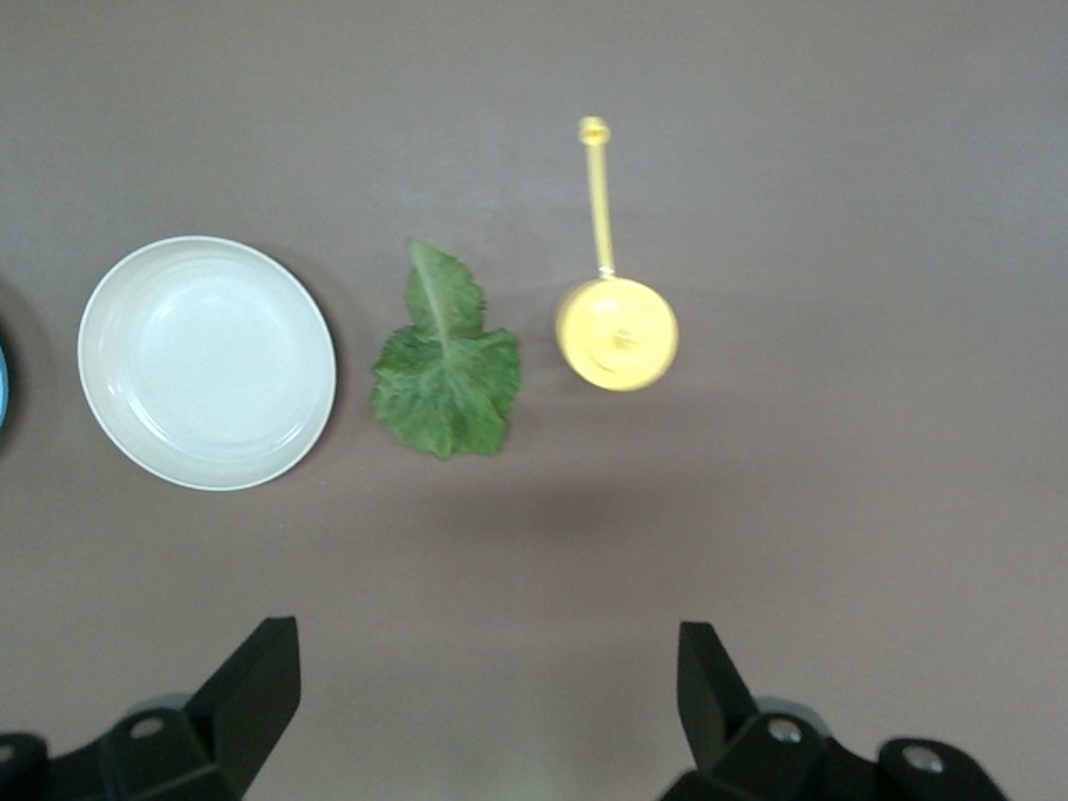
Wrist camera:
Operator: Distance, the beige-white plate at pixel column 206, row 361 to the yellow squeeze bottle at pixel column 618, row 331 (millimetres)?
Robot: 342 millimetres
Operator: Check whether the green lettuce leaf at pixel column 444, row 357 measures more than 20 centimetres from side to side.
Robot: nope
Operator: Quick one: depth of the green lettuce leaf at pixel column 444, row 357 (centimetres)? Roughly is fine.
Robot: 50 centimetres
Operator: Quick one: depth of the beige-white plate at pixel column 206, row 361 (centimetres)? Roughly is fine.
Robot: 51 centimetres
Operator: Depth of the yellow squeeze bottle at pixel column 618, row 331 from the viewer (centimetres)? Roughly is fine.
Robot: 37 centimetres
